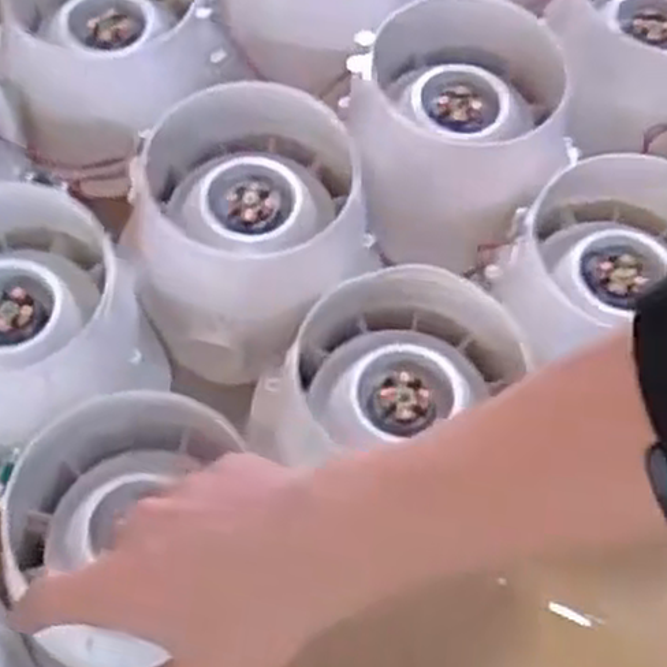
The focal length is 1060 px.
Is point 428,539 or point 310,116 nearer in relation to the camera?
point 428,539

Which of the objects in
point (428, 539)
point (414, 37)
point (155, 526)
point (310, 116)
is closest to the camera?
point (428, 539)

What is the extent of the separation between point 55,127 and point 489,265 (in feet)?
0.87

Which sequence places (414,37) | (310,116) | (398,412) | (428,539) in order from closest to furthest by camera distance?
(428,539)
(398,412)
(310,116)
(414,37)

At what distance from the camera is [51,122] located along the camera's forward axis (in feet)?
2.02

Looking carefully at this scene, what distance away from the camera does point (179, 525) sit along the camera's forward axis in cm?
36.1

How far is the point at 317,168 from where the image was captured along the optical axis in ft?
2.04

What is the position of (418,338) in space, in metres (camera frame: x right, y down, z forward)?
(0.045, 0.002, 0.562)

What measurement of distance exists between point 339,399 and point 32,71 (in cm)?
26.2

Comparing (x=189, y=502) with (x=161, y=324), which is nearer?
(x=189, y=502)

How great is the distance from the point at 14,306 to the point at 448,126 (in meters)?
0.26

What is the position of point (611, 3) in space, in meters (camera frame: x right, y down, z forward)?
(0.174, -0.207, 0.671)

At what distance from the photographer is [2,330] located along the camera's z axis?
530mm

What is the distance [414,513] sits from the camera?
298mm

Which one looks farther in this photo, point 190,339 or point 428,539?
point 190,339

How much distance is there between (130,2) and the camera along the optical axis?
2.112 feet

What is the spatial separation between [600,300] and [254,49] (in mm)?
263

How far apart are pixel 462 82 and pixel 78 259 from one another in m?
0.25

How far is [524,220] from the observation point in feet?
1.80

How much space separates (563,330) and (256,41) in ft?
0.89

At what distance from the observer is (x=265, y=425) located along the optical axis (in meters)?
0.56

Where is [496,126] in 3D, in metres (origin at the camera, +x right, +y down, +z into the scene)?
(0.093, -0.118, 0.609)

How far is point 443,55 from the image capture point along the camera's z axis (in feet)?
2.15
